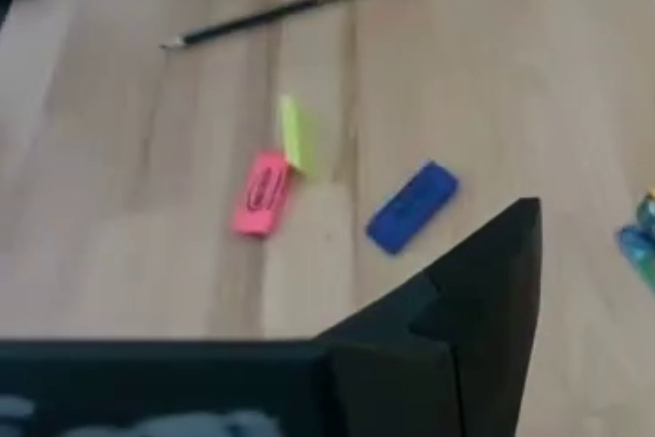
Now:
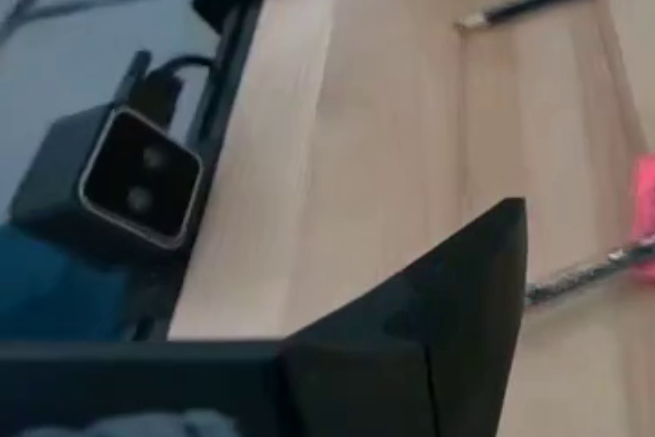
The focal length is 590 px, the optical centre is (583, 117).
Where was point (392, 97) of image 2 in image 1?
[103, 100]
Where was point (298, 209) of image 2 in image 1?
[13, 187]
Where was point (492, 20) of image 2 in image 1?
[188, 43]
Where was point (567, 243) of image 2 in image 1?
[200, 209]
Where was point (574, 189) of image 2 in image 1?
[216, 173]
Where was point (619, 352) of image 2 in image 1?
[216, 279]
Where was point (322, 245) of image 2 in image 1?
[28, 213]
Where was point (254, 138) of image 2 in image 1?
out of view
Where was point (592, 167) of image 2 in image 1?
[233, 158]
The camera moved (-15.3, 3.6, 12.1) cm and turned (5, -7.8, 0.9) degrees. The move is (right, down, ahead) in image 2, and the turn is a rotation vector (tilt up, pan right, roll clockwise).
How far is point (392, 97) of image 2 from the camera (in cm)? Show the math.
Same point in image 1: (103, 100)
Lens distortion: too large to triangulate
Estimated depth ≈ 26.7 cm
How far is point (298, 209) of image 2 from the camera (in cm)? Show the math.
Same point in image 1: (13, 187)
Lens distortion: too large to triangulate
Estimated depth ≈ 23.8 cm
